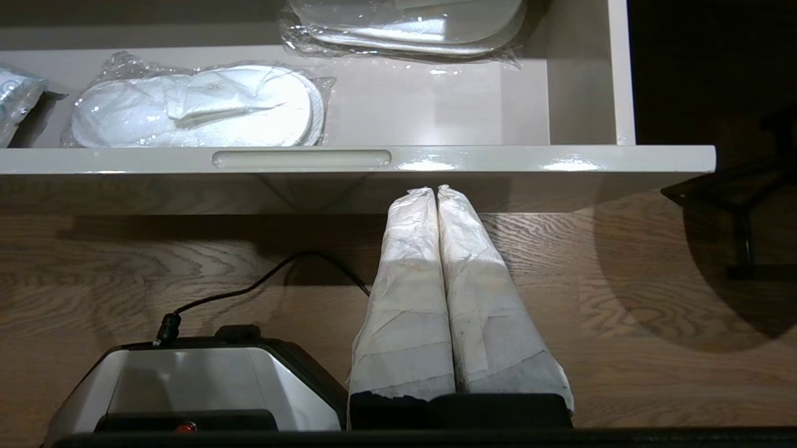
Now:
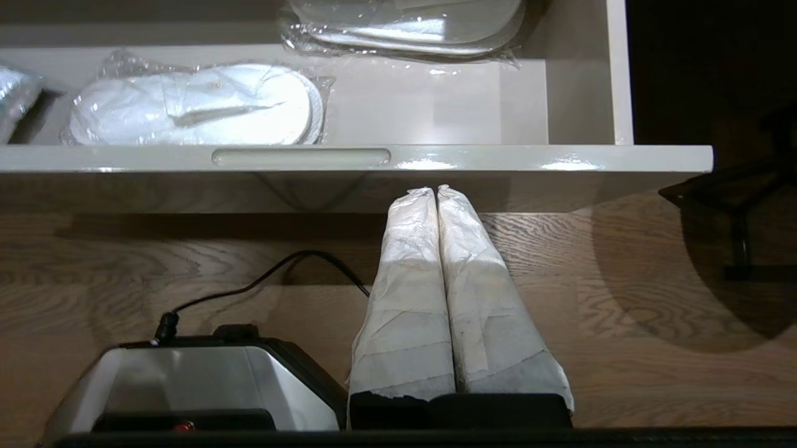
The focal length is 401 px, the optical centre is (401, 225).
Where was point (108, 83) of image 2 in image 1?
[109, 85]
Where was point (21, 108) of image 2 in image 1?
[22, 110]
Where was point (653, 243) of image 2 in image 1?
[655, 242]
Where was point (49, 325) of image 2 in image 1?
[52, 326]
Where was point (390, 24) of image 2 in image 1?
[390, 24]
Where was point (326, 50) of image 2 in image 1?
[327, 50]
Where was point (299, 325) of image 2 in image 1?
[301, 325]
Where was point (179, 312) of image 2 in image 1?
[181, 313]
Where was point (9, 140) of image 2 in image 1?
[9, 143]
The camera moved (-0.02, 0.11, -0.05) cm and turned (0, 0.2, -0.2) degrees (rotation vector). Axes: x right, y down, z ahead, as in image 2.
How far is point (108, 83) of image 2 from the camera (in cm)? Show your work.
In image 1: (109, 85)
Lens distortion: small
Without the rotation = (109, 85) rotated by (0, -0.2, 0.2) degrees = (107, 84)
Shift in x = 107 - 108 = -1 px, too small to triangulate
Estimated depth ≈ 45.2 cm
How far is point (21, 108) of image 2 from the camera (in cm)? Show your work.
In image 1: (22, 110)
Lens distortion: small
Without the rotation = (22, 110) rotated by (0, -0.2, 0.2) degrees = (20, 108)
Shift in x = 20 - 21 = -1 px, too small to triangulate
Estimated depth ≈ 45.7 cm
